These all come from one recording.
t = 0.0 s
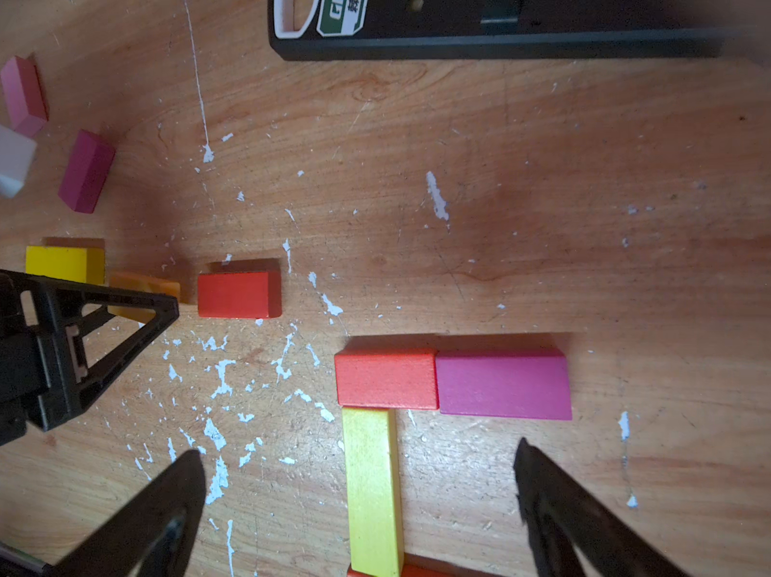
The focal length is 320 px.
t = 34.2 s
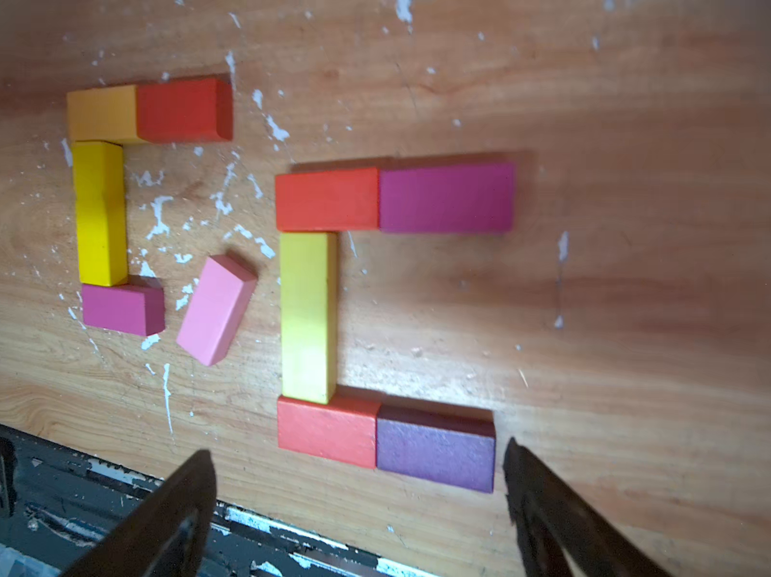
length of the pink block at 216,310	0.067m
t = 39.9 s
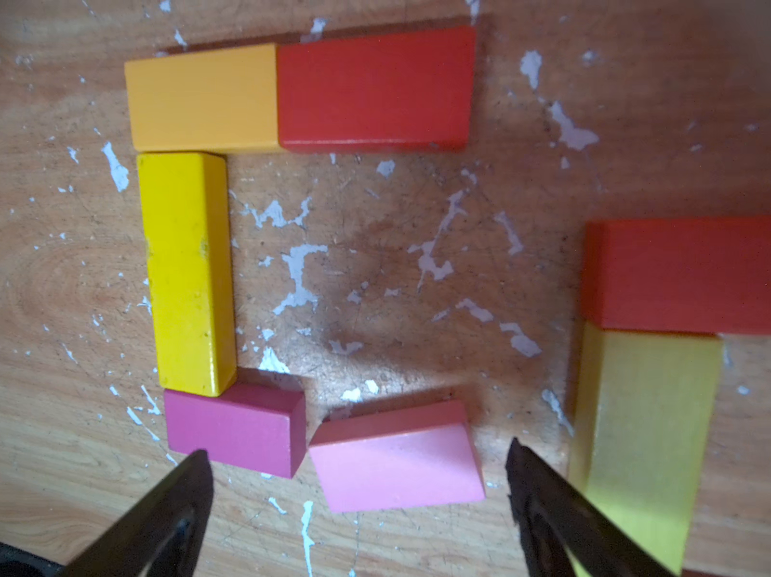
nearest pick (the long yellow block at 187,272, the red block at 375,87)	the red block
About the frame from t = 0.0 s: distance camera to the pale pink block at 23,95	0.307m
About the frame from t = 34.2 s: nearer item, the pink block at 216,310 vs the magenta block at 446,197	the magenta block
